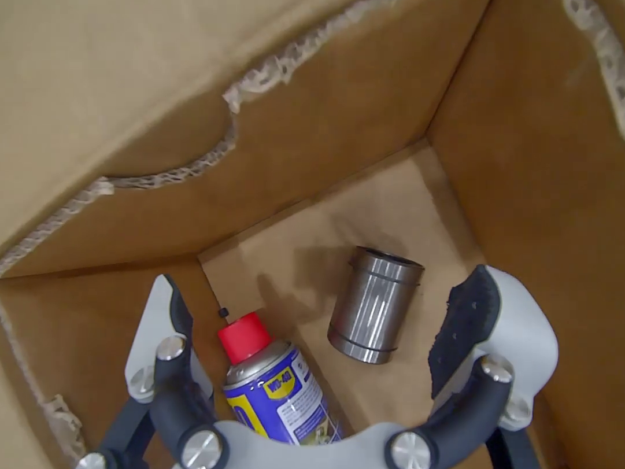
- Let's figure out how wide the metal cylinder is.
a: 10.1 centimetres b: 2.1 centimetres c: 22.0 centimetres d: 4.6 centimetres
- d: 4.6 centimetres
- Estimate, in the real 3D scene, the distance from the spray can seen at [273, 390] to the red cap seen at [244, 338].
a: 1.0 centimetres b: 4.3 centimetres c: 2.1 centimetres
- b: 4.3 centimetres
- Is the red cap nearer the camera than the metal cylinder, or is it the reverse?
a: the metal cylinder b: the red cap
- a: the metal cylinder
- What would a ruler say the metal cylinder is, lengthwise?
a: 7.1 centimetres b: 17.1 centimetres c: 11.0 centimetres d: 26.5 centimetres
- a: 7.1 centimetres
